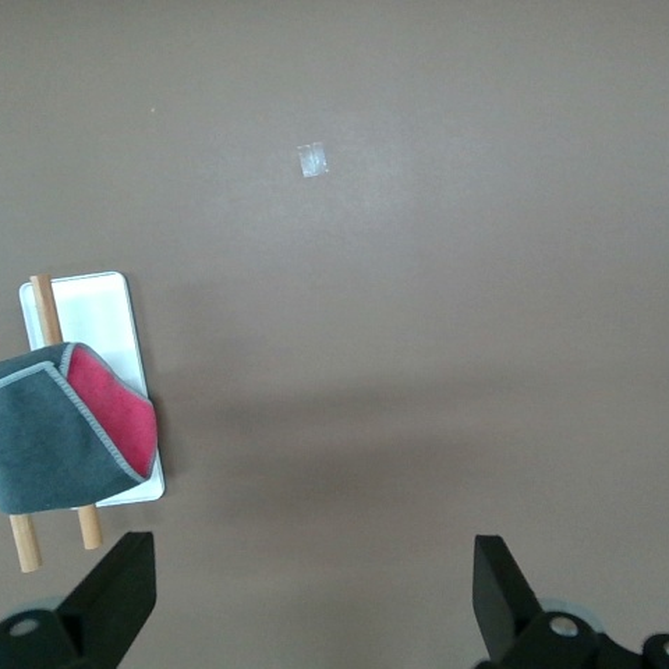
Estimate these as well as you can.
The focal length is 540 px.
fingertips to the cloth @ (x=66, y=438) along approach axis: 279 mm
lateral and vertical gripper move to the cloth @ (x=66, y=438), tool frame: 227 mm to the left, 44 mm down
